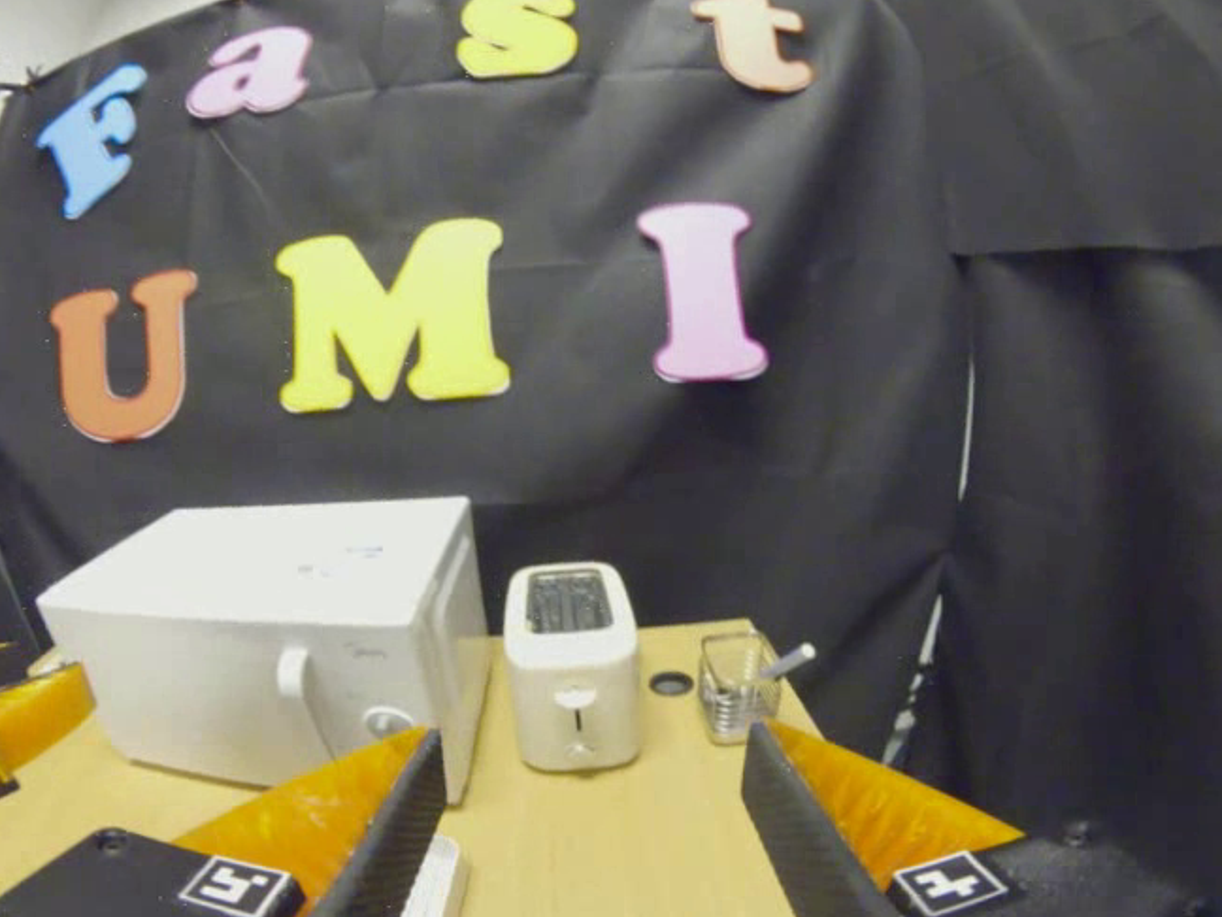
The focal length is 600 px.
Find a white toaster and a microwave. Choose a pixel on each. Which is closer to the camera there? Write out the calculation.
White toaster: pixel (568, 604), depth: about 58.9 cm
Microwave: pixel (274, 627), depth: about 41.4 cm
Compare the depths: 41.4 < 58.9
Answer: microwave
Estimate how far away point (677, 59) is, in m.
0.702
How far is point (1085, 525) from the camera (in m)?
0.552
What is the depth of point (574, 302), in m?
0.825
